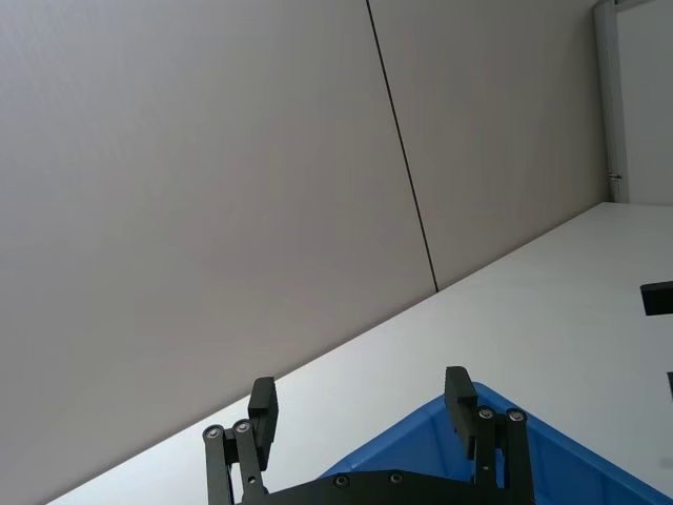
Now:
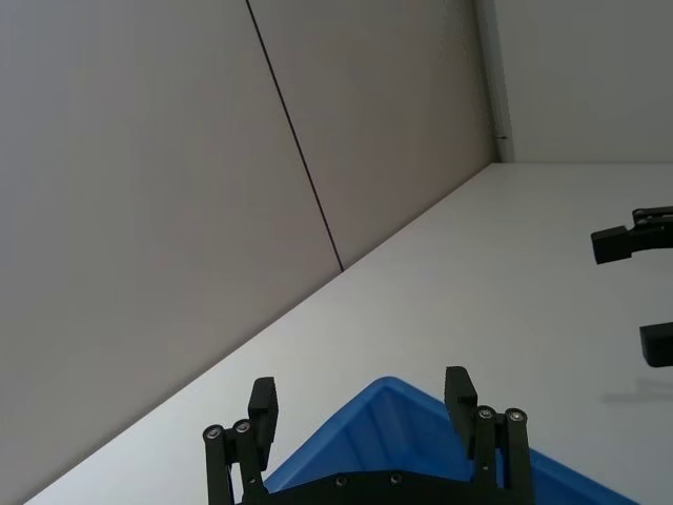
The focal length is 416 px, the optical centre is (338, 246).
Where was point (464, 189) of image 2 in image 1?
[569, 226]
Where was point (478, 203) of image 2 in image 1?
[583, 241]
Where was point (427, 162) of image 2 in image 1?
[532, 196]
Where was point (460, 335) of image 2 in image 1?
[548, 361]
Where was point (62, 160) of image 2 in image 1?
[222, 170]
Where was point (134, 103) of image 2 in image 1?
[279, 128]
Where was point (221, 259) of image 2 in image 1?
[331, 264]
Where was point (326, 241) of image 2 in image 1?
[425, 261]
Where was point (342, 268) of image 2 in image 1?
[437, 289]
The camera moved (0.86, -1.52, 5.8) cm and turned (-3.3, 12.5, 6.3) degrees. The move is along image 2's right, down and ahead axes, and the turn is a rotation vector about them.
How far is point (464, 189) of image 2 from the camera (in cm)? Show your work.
In image 1: (569, 226)
Lens distortion: small
Without the rotation = (569, 226) rotated by (3.3, -12.5, -6.3) degrees = (458, 186)
Disparity in x = 458 − 464 = -6 px, too small to triangulate
Estimated depth ≈ 76.4 cm
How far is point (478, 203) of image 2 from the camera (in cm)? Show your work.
In image 1: (583, 241)
Lens distortion: small
Without the rotation = (583, 241) rotated by (3.3, -12.5, -6.3) degrees = (471, 199)
Disparity in x = 471 − 478 = -7 px, too small to triangulate
Estimated depth ≈ 69.2 cm
